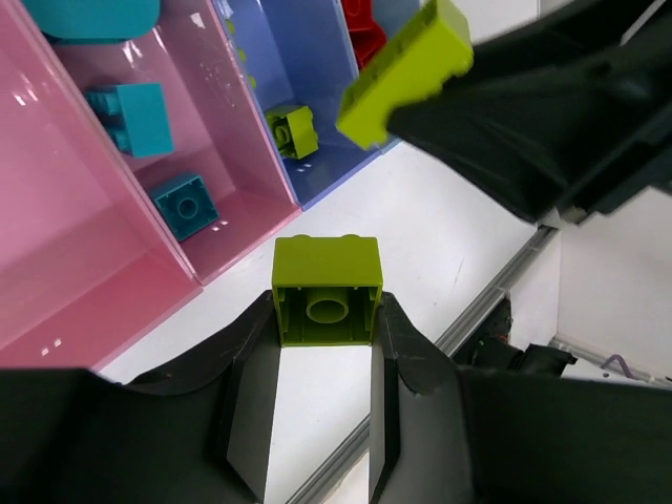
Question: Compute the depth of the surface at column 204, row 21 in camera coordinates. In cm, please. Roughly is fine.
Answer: Approximately 20 centimetres.

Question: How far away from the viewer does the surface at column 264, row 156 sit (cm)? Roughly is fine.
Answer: 24 centimetres, roughly.

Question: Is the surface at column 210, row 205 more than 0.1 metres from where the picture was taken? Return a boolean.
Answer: True

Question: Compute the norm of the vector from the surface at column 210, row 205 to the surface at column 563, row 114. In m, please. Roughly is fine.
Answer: 0.20 metres or so.

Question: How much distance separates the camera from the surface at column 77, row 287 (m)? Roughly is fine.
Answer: Depth: 0.24 metres.

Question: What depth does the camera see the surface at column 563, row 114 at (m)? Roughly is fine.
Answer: About 0.16 metres.

